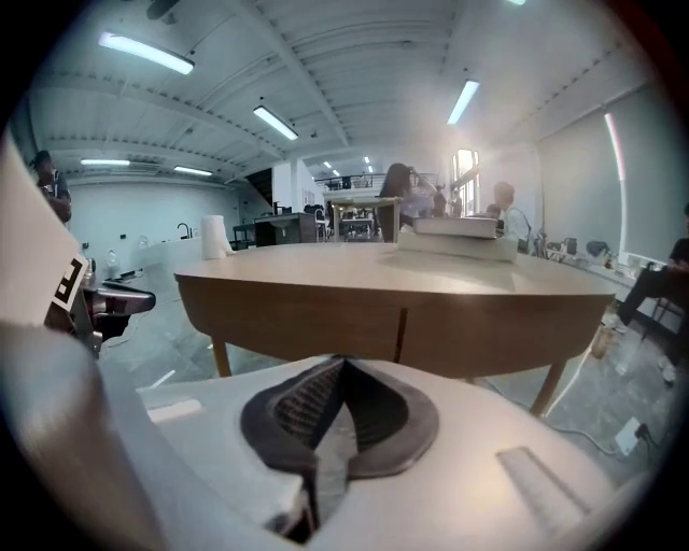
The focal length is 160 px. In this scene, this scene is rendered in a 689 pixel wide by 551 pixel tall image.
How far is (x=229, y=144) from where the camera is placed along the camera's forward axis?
283.9 centimetres

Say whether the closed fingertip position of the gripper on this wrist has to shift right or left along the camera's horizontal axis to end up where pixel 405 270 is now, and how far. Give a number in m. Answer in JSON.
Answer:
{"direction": "right", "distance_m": 0.073}

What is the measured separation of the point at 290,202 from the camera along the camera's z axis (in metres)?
4.860

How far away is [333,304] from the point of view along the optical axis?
129mm

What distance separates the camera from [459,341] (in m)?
0.119

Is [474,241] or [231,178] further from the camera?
[231,178]

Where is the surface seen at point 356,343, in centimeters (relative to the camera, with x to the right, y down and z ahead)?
(1.0, 6.1, 13.7)

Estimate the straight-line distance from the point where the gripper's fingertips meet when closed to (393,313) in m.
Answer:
0.051

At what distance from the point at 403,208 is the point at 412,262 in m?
1.227

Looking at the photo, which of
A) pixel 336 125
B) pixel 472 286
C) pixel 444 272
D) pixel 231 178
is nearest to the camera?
pixel 472 286

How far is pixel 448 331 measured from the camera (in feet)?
0.387

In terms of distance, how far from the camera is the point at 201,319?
0.196 m

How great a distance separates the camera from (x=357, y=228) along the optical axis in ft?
13.020

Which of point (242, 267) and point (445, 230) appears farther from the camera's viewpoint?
point (445, 230)

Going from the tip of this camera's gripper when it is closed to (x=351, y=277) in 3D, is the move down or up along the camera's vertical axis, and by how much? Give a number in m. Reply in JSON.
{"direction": "up", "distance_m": 0.051}

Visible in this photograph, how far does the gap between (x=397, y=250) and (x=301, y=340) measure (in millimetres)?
285

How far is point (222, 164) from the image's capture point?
3.549 m

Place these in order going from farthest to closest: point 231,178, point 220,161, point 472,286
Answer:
point 231,178 > point 220,161 > point 472,286

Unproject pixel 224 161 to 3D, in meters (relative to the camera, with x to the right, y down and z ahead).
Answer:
(-3.602, -3.353, 3.560)

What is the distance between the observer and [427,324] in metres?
0.118

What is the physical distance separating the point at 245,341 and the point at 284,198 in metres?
5.427

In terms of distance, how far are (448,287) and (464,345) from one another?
0.058 meters

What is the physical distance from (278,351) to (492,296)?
21.2 centimetres

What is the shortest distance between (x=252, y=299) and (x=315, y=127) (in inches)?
168.85

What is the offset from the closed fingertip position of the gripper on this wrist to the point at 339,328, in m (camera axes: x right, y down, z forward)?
(0.001, -0.007, 0.029)

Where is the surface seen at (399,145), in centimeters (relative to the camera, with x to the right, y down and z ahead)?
(128.9, -309.7, 318.4)
